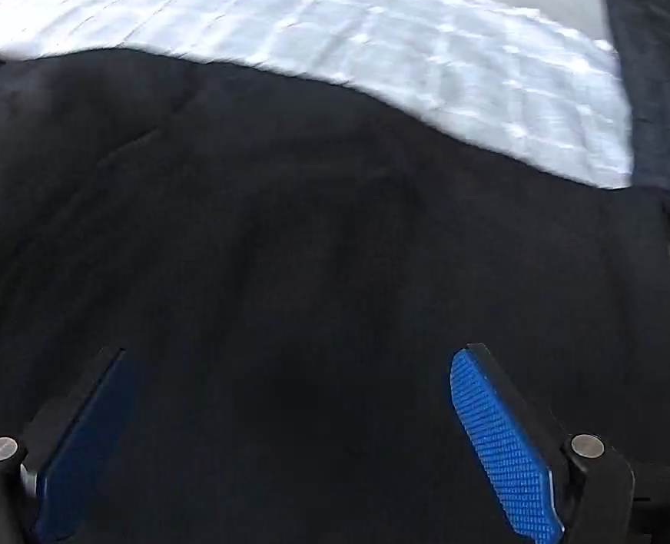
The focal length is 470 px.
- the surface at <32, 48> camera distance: 35cm
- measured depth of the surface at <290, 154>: 22cm
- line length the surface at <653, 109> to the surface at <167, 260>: 37cm
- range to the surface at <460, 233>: 21cm
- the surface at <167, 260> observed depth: 17cm
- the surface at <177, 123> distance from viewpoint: 23cm
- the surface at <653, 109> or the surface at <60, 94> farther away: The surface at <653, 109>
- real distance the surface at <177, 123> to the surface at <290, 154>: 7cm
